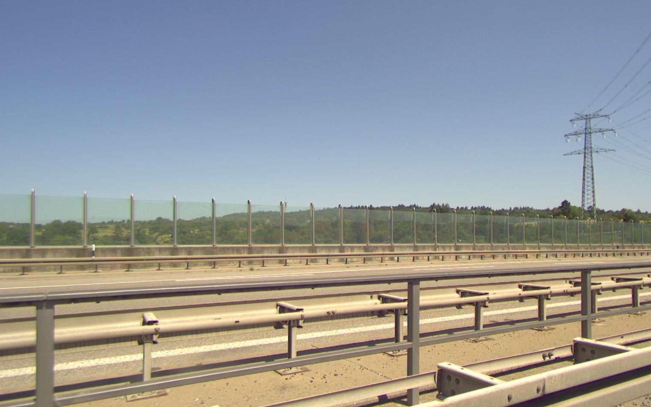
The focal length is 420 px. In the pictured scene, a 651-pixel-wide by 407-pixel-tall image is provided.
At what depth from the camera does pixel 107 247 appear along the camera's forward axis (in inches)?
808

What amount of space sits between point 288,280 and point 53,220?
40.7 ft

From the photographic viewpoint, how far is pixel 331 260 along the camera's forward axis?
25.2 m

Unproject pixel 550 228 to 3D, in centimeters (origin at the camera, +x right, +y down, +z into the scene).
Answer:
(2021, 214, 3736)

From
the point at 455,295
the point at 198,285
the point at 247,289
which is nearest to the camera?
the point at 455,295

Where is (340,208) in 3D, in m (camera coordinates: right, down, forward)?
(0.99, 0.34, 26.87)

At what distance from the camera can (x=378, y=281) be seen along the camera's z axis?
13684 millimetres

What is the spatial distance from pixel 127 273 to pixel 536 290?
16992mm

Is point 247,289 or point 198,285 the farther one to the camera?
point 198,285

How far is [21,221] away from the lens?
19.3 metres

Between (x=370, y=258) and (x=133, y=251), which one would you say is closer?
(x=133, y=251)

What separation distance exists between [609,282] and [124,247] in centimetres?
2019

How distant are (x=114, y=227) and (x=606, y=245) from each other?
43.9 metres

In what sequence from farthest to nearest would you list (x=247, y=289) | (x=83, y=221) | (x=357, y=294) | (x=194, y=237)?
(x=194, y=237)
(x=83, y=221)
(x=247, y=289)
(x=357, y=294)

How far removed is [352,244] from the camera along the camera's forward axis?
2719 cm

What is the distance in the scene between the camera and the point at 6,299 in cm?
1028

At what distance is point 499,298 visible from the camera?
20.4 feet

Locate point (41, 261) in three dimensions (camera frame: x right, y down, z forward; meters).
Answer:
(-12.05, 2.38, 18.28)

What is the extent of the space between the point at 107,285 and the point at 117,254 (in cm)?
705

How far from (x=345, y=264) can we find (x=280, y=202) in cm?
532

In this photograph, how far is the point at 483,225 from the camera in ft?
109

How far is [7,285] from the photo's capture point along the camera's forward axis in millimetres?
13869

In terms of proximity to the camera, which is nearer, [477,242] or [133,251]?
[133,251]
